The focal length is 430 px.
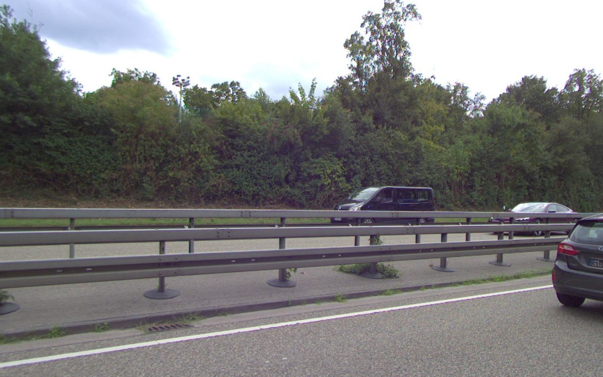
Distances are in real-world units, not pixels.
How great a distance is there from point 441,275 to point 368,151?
22.2 m

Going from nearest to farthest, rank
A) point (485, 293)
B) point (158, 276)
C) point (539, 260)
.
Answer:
point (539, 260)
point (158, 276)
point (485, 293)

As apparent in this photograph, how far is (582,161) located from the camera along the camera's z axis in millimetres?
41603

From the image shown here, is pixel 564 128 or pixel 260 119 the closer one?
pixel 260 119

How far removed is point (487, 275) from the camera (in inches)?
344

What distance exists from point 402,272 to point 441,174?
87.5ft

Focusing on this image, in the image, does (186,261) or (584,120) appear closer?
(186,261)

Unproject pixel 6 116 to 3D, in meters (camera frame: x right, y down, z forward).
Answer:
(-12.93, -3.05, 19.05)

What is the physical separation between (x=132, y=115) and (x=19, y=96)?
517cm

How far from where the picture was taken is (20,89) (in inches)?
758

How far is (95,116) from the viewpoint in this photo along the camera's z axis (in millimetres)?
21272

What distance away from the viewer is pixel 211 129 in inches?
971

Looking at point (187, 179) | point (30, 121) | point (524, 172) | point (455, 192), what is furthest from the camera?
point (524, 172)

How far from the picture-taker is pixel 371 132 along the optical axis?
30.2 meters

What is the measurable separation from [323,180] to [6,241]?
23164 millimetres

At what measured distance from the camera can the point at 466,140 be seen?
36.4 m

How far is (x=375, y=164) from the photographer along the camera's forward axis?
29969 millimetres

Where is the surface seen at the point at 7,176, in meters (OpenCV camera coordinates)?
(-13.89, -0.54, 20.38)

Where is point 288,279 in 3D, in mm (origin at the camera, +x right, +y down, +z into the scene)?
(-223, 1478, 7169)

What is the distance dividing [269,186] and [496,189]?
76.7 feet

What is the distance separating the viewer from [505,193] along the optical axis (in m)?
36.7

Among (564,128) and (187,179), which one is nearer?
(187,179)

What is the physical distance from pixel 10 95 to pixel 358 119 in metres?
20.9
